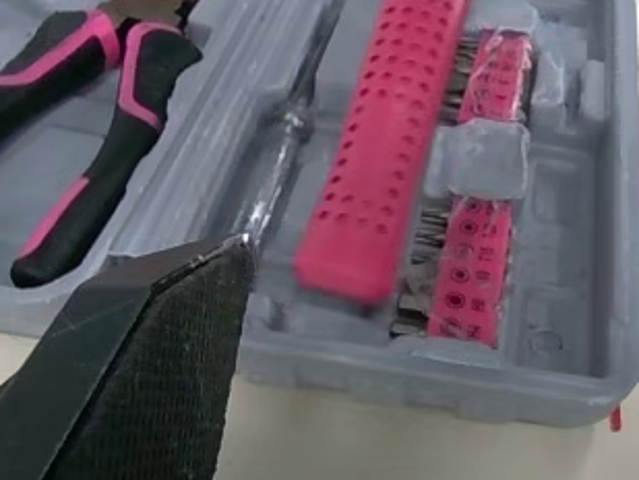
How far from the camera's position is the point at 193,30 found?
0.886ft

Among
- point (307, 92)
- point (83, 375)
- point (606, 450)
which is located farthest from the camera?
point (307, 92)

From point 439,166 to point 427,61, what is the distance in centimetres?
3.0

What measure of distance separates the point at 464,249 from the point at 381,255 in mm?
25

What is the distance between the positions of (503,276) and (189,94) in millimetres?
106

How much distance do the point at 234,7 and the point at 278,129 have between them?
0.06 metres

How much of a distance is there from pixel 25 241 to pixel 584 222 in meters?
0.14

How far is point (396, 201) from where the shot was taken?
7.84 inches

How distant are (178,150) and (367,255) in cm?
6.6

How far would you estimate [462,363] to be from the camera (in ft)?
0.60

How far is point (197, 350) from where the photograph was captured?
8.7 cm

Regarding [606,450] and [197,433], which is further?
[606,450]

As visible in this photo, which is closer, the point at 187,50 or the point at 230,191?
the point at 230,191

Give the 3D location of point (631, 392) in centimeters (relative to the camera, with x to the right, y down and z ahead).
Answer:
(7.6, 3.8, 19.5)

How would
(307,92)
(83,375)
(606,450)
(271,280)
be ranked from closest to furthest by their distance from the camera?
(83,375) → (606,450) → (271,280) → (307,92)

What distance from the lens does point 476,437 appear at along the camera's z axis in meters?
0.19

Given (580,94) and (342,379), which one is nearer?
(342,379)

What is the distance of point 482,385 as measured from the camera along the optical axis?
0.18m

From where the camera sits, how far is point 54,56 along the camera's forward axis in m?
0.25

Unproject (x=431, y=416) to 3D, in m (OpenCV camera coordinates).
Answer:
(0.026, 0.040, 0.189)

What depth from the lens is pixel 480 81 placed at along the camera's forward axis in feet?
0.82

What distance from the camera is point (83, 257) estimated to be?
210 mm

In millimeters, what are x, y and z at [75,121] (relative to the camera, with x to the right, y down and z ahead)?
(-69, -35, 247)
